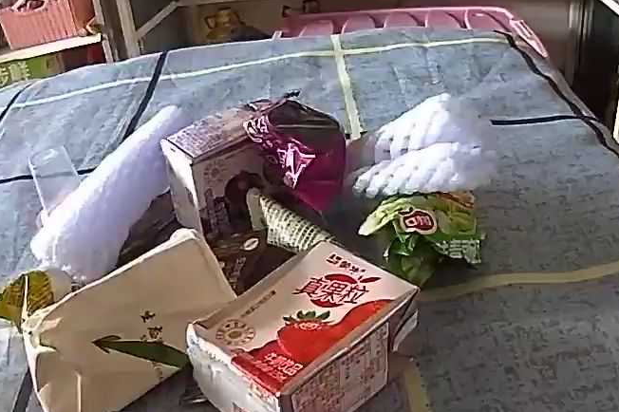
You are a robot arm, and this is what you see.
The purple snack bag located at (x=303, y=141) — how wide is it in reality in centimeters? No need to be exact.
Answer: About 5 cm
At what distance from the camera does the purple snack bag located at (x=303, y=141) appear in centimeters? No need to be exact.
Answer: About 26 cm
How far back from the lens is the beige bag located at (x=113, y=339) in centimeters? No need to be exact.
Answer: About 21 cm
What's the length of the vector from the purple snack bag located at (x=303, y=141) to the green wrapper located at (x=435, y=227) in centimeters? No need to be exact.
Answer: About 7 cm
